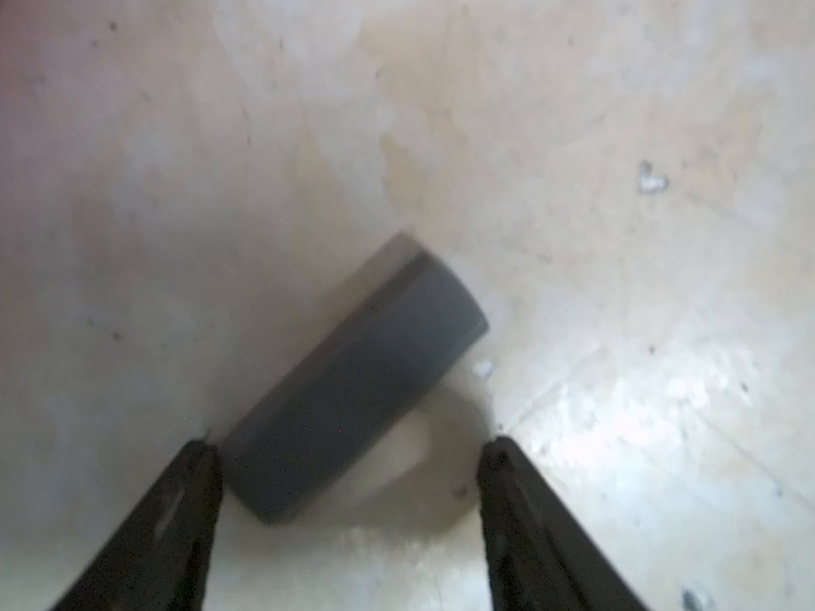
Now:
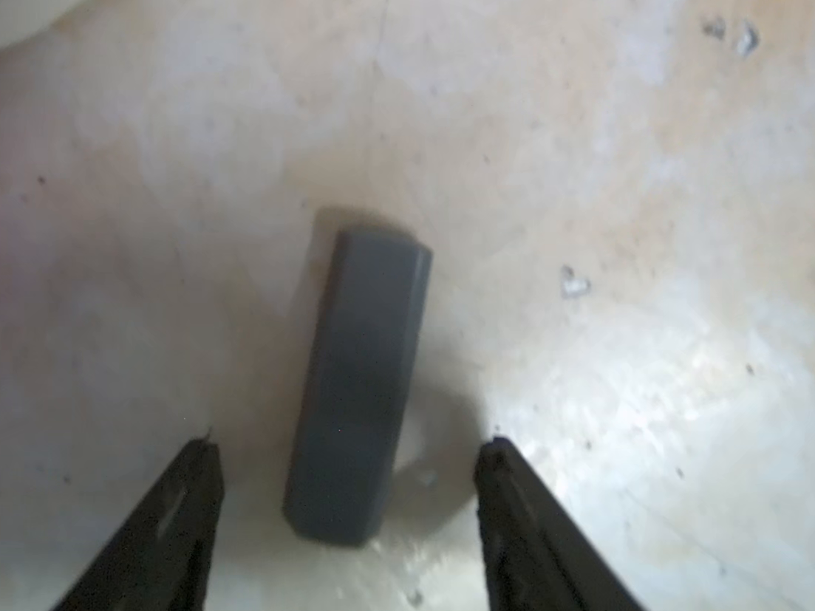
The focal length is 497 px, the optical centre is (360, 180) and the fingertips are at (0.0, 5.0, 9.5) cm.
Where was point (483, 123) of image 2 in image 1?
[571, 4]
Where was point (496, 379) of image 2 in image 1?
[563, 272]
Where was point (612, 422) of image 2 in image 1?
[678, 328]
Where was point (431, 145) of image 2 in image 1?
[514, 22]
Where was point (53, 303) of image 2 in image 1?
[115, 155]
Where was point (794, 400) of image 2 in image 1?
out of view
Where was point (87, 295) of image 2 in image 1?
[150, 149]
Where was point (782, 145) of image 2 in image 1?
out of view
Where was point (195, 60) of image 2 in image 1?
out of view
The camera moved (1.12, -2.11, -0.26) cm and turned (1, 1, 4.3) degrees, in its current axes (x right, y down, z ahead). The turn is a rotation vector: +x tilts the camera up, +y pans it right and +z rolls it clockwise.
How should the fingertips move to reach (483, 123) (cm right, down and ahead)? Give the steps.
In image 1: (571, 4)
Lens distortion: small
Corrected for the turn = (571, 4) rotated by (-1, -1, -4.3) degrees = (546, 0)
Parallax in y = 0 − 123 = -123 px
Pixels from centre = 0 − 180 = -180 px
Depth = (focal length × move down − pixels from centre × move ahead) ÷ parallax = (497 × (-2.11) − (-180) × (-0.26)) ÷ (-123) = (-1048.67 − 46.8) ÷ (-123) = -1095.47 ÷ (-123) = 8.9 cm
Right of the camera = (x − centre x) × depth ÷ focal length = (483 − 360) × 8.9 ÷ 497 = 2.2 cm
Down from the camera = (y − centre y) × depth ÷ focal length = (123 − 180) × 8.9 ÷ 497 = -1.0 cm
From the fingertips = (right, down, depth) − fingertips = (2.2, -1.0, 8.9) − (0.0, 5.0, 9.5) = (2.2, -6.0, -0.6) cm
Would the fingertips close on that exact spot? no
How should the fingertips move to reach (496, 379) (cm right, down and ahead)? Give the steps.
In image 1: (563, 272)
Lens distortion: small
Corrected for the turn = (563, 272) rotated by (-1, -1, -4.3) degrees = (560, 265)
Parallax in y = 265 − 379 = -114 px
Pixels from centre = 265 − 180 = 85 px
Depth = (focal length × move down − pixels from centre × move ahead) ÷ parallax = (497 × (-2.11) − 85 × (-0.26)) ÷ (-114) = (-1048.67 − (-22.1)) ÷ (-114) = -1026.57 ÷ (-114) = 9.0 cm
Right of the camera ≈ 2.5 cm
Down from the camera ≈ 3.4 cm
From the fingertips = (right, down, depth) − fingertips = (2.5, 3.4, 9.0) − (0.0, 5.0, 9.5) = (2.5, -1.6, -0.5) cm
Would the fingertips close on that exact spot? maybe
